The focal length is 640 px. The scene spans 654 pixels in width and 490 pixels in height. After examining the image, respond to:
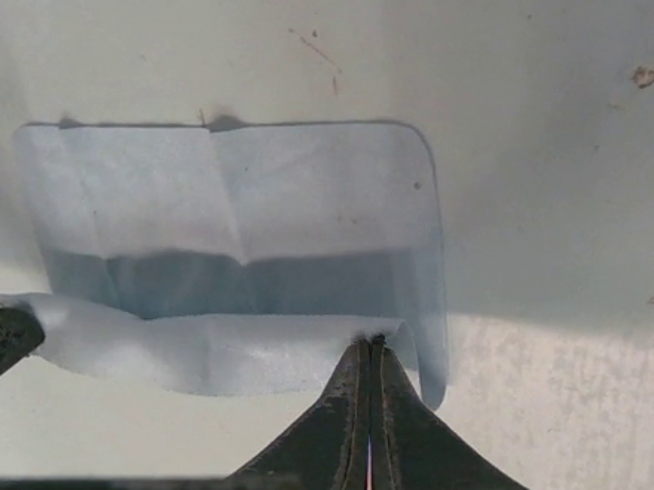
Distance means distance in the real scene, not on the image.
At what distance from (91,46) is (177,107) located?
0.098 feet

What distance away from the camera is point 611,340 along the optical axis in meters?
0.140

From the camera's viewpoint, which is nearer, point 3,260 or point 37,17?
point 37,17

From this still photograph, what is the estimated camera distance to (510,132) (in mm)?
135

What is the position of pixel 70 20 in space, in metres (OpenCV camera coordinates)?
(-0.068, -0.059, 0.179)

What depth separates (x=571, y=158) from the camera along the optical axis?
0.430 feet

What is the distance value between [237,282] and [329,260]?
3.2 cm

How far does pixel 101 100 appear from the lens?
0.185 m

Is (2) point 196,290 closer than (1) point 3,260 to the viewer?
Yes

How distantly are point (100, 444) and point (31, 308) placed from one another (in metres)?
0.070

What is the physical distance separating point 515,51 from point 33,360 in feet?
0.678

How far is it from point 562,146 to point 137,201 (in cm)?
12.0

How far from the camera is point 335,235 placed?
6.49 inches

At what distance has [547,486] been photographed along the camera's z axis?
0.162 metres

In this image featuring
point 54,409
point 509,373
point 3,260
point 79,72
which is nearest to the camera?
point 509,373

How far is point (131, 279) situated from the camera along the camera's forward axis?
20.6 cm

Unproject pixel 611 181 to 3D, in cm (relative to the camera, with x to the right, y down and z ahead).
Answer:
(5.9, -1.3, 12.9)

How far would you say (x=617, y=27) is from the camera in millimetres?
119

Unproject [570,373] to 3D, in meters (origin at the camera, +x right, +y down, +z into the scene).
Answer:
(0.058, 0.031, 0.148)

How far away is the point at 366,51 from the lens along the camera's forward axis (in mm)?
144

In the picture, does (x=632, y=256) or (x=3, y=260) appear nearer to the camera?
(x=632, y=256)

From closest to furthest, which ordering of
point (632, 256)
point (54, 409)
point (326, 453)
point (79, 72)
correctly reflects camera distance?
point (326, 453), point (632, 256), point (79, 72), point (54, 409)

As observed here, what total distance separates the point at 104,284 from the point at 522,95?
14.5 centimetres
